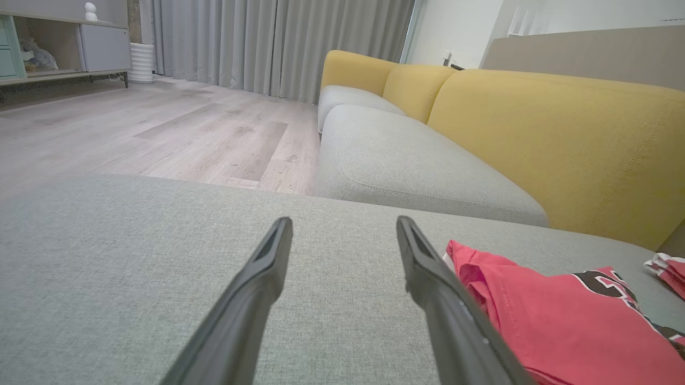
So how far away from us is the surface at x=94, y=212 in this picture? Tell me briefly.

In camera coordinates, the surface at x=94, y=212 has a depth of 0.251m.

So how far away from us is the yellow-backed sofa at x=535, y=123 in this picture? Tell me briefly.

In camera coordinates, the yellow-backed sofa at x=535, y=123 has a depth of 0.797m.

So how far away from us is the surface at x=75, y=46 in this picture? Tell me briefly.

In camera coordinates, the surface at x=75, y=46 has a depth of 1.683m.

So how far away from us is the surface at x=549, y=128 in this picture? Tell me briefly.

In camera coordinates, the surface at x=549, y=128 has a depth of 0.747m.

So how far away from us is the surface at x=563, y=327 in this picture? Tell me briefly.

In camera coordinates, the surface at x=563, y=327 has a depth of 0.179m.

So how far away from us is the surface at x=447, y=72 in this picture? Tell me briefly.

In camera coordinates, the surface at x=447, y=72 has a depth of 1.501m.

